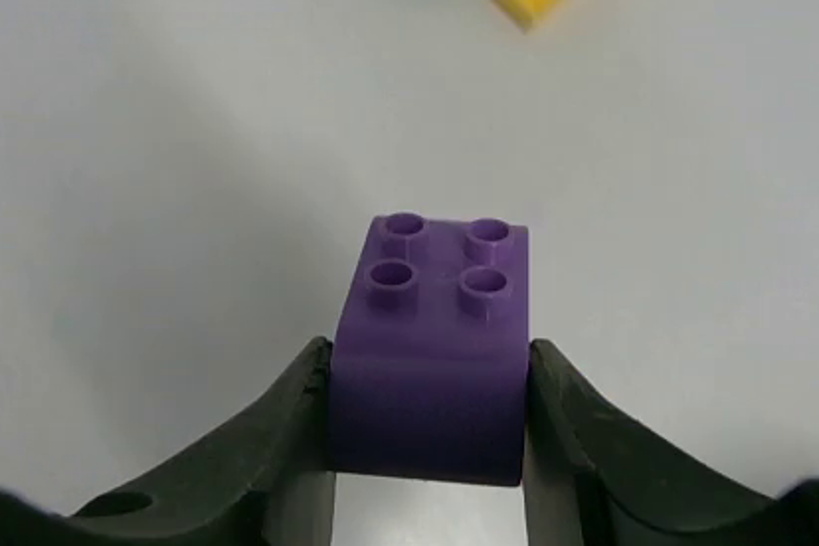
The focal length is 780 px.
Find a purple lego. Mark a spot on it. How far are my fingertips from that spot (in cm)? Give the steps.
Where the fingertips would meet: pixel (428, 361), depth: about 14.9 cm
Purple lego: pixel (426, 386), depth: about 12.0 cm
Forward = object depth - fingertip depth = 12.0 - 14.9 = -2.9 cm
Right of the fingertips: about 0.0 cm
Down from the fingertips: about 0.0 cm
Total distance = sqrt(forward^2 + right^2 + down^2) = sqrt((-2.9)^2 + 0.0^2 + 0.0^2) = 2.9 cm
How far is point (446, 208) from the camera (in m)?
0.299
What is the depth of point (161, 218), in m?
0.280
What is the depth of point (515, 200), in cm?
30.5
